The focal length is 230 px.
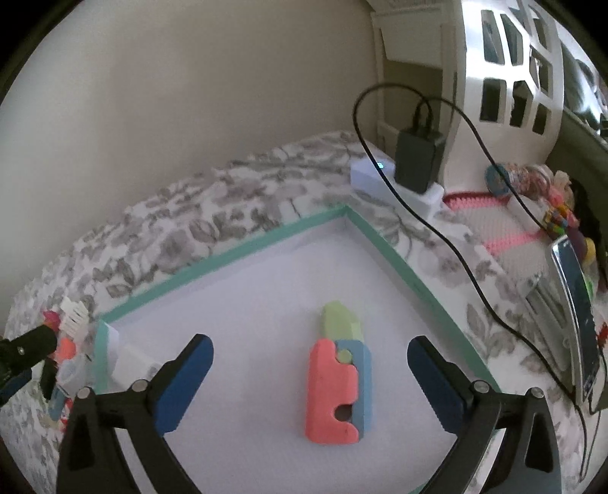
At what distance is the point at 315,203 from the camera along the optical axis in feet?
0.90

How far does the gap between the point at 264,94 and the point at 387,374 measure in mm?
482

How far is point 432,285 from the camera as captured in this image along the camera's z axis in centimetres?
18.9

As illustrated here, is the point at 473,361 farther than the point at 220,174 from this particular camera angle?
No

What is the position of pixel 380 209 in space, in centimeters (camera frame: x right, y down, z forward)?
(8.4, -6.7, 25.7)

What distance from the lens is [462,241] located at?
0.707 ft

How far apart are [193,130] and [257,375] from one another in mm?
443

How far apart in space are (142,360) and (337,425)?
0.16m

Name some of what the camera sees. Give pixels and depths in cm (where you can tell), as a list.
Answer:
- phone (578, 319)
- black adapter (418, 160): 19.7 cm

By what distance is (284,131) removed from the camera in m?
0.42

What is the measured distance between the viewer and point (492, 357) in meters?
0.14

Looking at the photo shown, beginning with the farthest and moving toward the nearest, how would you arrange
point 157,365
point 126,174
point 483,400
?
point 126,174, point 157,365, point 483,400

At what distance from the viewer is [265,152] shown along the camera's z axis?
0.40 metres

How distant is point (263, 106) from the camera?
375mm

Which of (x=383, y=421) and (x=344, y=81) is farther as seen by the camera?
(x=344, y=81)

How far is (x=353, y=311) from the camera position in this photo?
0.18 m

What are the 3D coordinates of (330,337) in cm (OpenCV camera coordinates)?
(1.5, 4.8, 15.4)

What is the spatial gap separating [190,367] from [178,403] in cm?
1.7
